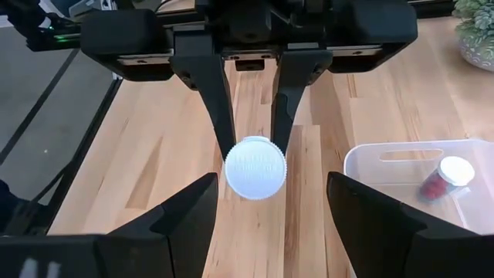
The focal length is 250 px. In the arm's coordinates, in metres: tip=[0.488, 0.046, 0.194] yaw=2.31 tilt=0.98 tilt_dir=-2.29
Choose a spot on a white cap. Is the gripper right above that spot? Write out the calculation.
White cap: pixel (255, 167)
Where the gripper would land: (276, 181)
Error right in the picture ~ -0.008 m
Error up in the picture ~ 0.003 m
Picture right, in the arm's axes = (cos(yaw), sin(yaw)) = (cos(2.31), sin(2.31)) = (-0.674, 0.739)
Picture up, in the arm's axes = (-sin(yaw), cos(yaw)) = (-0.739, -0.674)
Move = error right * picture right + error up * picture up = -0.008 * (-0.674, 0.739) + 0.003 * (-0.739, -0.674) = (0.003, -0.008) m
New position = tip + move = (0.488, 0.046) + (0.003, -0.008) = (0.491, 0.038) m
Length of the move = sqrt(0.003**2 + (-0.008)**2) = 0.009 m
Lined up (within 0.02 m)? 0.009 < 0.02, so yes
